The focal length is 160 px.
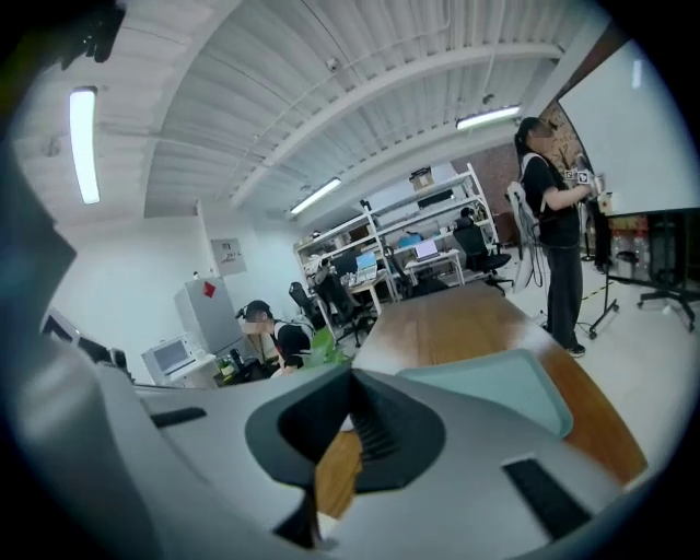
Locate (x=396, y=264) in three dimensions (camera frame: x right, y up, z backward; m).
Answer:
(0.581, 0.154, -1.974)

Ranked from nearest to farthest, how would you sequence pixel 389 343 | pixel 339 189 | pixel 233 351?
pixel 389 343 → pixel 233 351 → pixel 339 189

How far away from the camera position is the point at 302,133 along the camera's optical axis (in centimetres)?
159.1

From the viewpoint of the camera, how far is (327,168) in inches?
109.16

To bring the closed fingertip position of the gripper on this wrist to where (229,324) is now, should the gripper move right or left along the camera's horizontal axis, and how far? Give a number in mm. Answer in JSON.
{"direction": "left", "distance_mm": 1437}

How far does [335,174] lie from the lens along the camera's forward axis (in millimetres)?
3053

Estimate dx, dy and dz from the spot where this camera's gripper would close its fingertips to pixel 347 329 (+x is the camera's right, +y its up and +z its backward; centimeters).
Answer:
(-2.2, -79.6, -245.5)

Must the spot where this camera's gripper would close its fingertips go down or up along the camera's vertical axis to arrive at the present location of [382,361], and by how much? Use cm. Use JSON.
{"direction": "down", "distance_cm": 22.4}

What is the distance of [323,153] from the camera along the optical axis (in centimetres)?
230.6

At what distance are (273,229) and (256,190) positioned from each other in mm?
941

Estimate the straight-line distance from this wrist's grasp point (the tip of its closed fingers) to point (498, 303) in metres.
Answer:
0.699

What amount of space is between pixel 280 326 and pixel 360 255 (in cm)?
183.3

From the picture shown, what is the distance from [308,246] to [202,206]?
226.0 cm

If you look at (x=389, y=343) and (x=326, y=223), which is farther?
(x=326, y=223)

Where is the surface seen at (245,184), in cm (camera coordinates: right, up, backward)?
(-164.4, 146.9, -217.0)

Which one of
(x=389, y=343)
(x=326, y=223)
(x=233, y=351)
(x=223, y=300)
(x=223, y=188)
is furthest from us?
(x=326, y=223)

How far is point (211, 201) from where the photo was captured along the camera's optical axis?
2.118 m

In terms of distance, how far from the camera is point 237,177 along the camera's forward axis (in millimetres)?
2023

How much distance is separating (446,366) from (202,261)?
9.442 ft

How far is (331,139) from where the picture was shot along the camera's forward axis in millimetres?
2027

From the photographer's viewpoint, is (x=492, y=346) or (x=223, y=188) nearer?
(x=492, y=346)

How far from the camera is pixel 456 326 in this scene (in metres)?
0.507

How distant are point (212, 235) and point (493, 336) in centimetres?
311.4

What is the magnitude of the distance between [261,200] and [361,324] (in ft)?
9.914

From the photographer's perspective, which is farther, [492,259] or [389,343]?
[492,259]

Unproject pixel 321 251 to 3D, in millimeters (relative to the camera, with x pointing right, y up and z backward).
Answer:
(-688, 629, -3977)

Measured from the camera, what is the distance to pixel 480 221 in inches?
85.99
